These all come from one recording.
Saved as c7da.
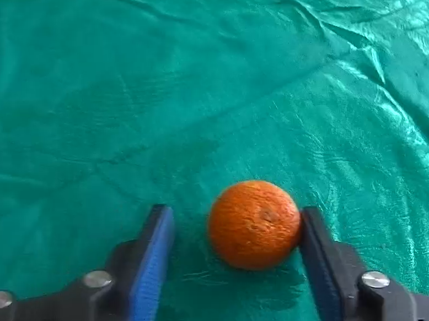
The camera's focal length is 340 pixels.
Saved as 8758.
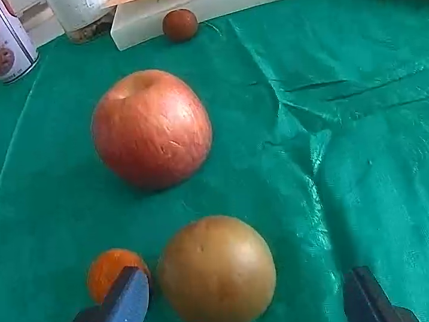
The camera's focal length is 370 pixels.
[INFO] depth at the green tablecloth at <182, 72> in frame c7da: 17.3 cm
